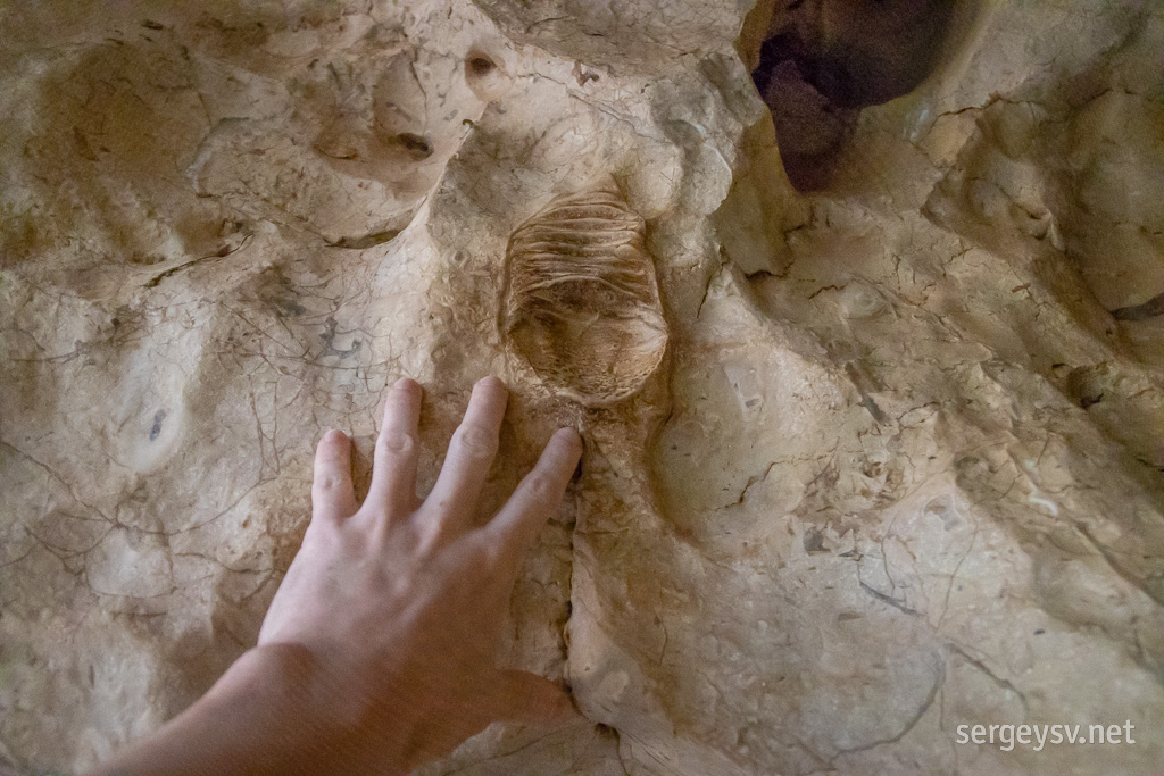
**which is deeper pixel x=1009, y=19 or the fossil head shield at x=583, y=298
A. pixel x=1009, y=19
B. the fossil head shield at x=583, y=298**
A. pixel x=1009, y=19

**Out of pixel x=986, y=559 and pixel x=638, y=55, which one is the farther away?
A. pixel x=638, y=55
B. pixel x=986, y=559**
A. pixel x=638, y=55

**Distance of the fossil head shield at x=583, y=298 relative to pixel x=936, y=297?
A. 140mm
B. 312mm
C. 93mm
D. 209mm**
D. 209mm

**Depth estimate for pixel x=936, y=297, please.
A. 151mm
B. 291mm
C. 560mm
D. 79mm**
C. 560mm

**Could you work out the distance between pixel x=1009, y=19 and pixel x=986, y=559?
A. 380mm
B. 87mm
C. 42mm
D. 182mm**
A. 380mm

